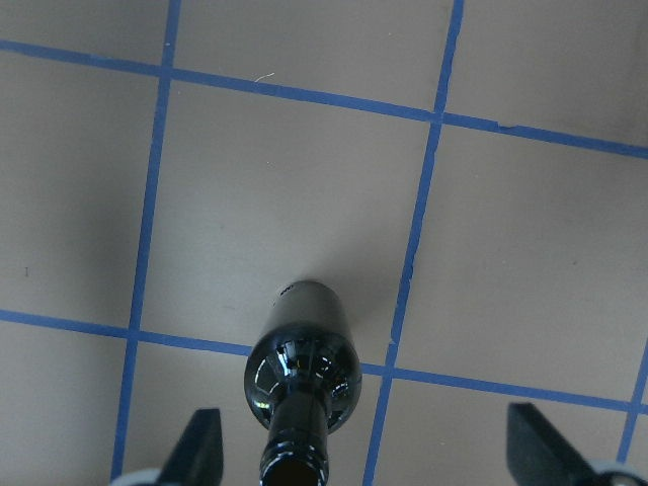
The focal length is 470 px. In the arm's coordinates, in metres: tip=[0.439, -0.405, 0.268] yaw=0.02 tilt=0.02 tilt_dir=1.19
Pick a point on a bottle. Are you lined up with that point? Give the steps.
Bottle: pixel (302, 370)
Where the gripper would land: (337, 284)
Gap right in the picture ~ -0.025 m
Gap up in the picture ~ -0.019 m
Picture right, in the arm's axes = (cos(yaw), sin(yaw)) = (cos(0.02), sin(0.02)) = (1.000, 0.020)
Picture up, in the arm's axes = (-sin(yaw), cos(yaw)) = (-0.020, 1.000)
Move = gap right * picture right + gap up * picture up = -0.025 * (1.000, 0.020) + (-0.019) * (-0.020, 1.000) = (-0.025, -0.019) m
Goal = tip + move = (0.439, -0.405) + (-0.025, -0.019) = (0.414, -0.424) m
Distance to move = sqrt((-0.025)**2 + (-0.019)**2) = 0.031 m
Lined up (within 0.02 m)? 0.031 >= 0.02, so no
